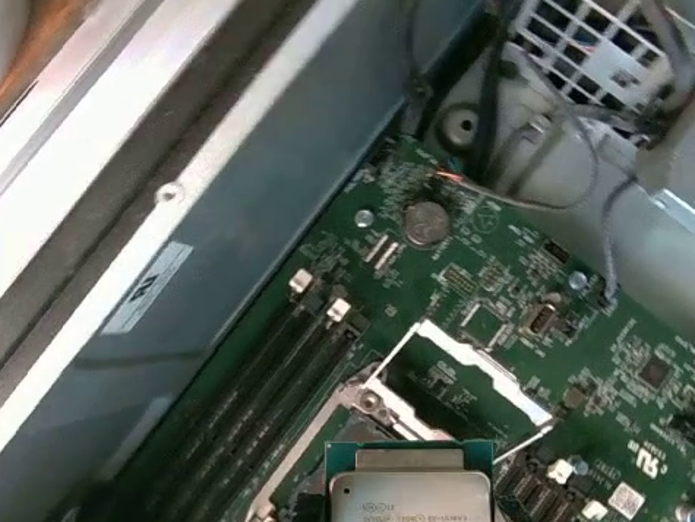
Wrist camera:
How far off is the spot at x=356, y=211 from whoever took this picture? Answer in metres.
0.268 metres

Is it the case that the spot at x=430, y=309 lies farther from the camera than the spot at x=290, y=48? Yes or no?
yes

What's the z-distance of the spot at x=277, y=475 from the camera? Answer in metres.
0.252 metres

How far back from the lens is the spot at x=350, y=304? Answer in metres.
0.244 metres

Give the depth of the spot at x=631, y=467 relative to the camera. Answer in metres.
0.246 metres

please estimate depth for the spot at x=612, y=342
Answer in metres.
0.253 metres

